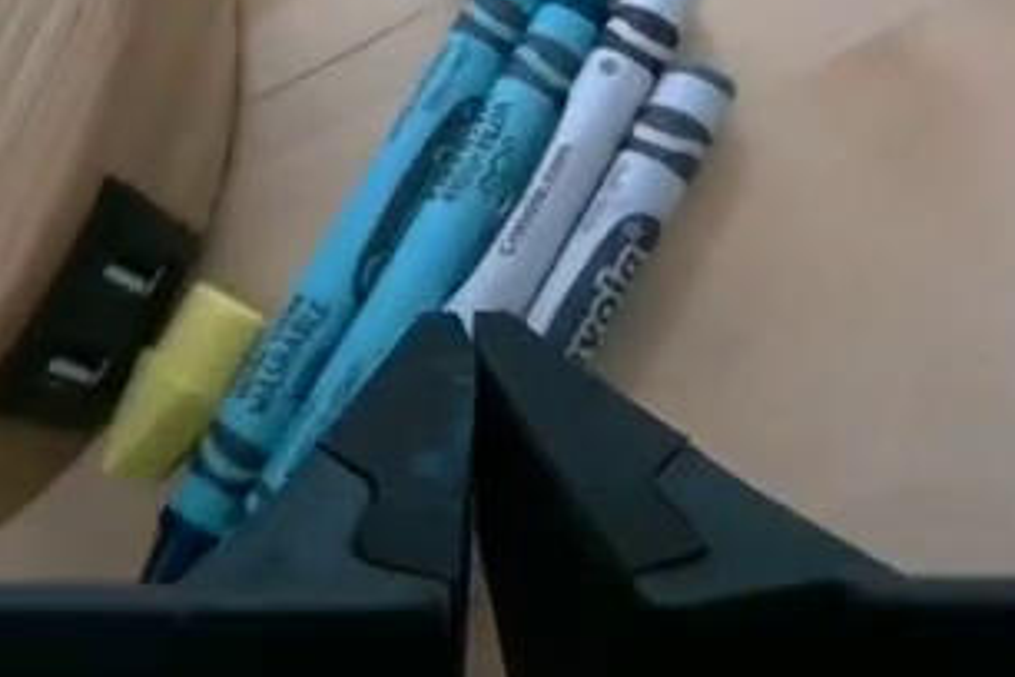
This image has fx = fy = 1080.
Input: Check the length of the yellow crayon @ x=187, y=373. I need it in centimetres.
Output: Approximately 2.4 centimetres
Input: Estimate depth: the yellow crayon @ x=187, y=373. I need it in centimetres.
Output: Approximately 12.2 centimetres
